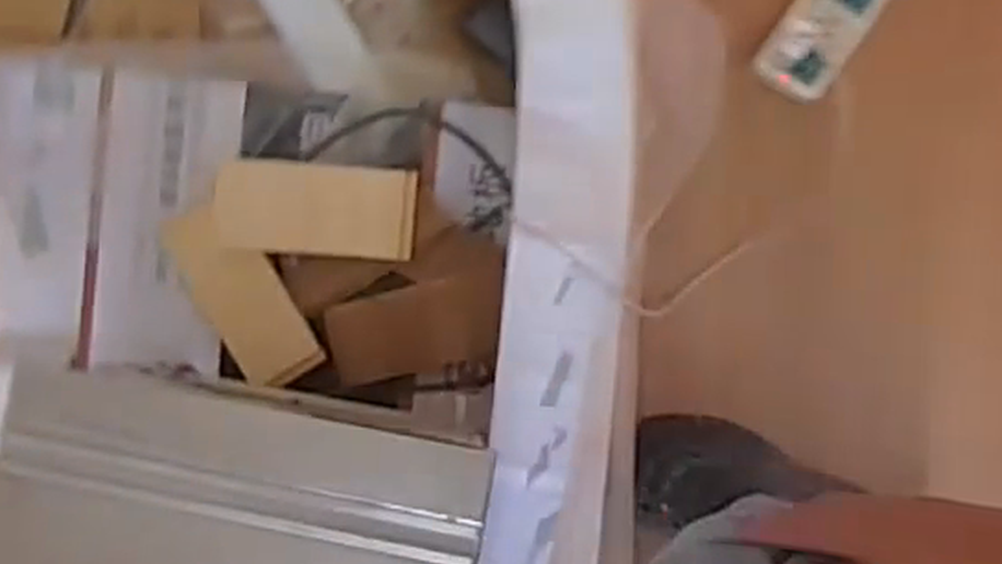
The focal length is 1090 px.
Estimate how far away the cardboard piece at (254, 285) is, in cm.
112.3
